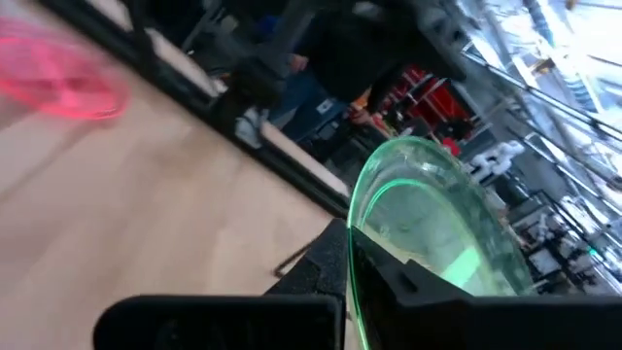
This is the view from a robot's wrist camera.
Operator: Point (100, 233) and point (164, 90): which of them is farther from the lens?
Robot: point (164, 90)
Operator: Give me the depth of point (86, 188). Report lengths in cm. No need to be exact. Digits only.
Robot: 31
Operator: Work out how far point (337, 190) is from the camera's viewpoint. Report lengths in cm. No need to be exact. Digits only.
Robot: 76
